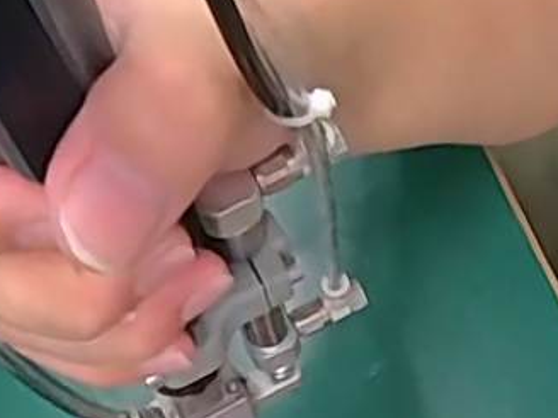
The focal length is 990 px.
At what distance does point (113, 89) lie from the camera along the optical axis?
15.7cm

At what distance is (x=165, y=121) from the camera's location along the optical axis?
6.15 inches

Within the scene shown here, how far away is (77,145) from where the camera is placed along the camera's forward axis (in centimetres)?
15.6

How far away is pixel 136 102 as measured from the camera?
15.6 cm

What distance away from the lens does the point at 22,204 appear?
172mm

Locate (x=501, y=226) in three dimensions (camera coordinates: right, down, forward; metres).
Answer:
(0.089, 0.007, 0.392)

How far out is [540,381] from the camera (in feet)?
1.22

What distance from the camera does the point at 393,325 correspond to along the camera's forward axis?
0.38m

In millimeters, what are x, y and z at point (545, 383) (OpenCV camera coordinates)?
(102, 67, 370)

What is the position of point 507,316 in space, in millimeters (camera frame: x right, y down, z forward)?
(90, 42, 382)

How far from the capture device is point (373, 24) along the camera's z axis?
274 millimetres

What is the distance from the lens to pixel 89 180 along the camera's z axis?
153mm
